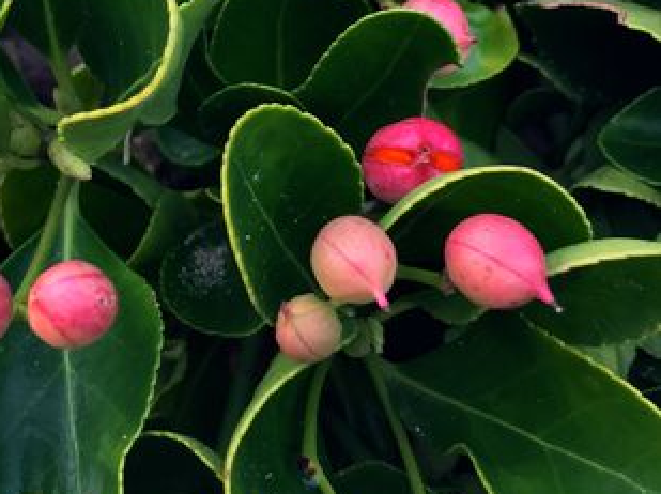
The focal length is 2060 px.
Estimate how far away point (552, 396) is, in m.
0.19
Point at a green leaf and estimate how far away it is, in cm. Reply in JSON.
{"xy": [60, 398], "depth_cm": 19.7}
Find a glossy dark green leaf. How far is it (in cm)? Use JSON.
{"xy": [283, 197], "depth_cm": 19.5}
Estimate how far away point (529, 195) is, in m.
0.19
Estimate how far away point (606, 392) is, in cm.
19.0
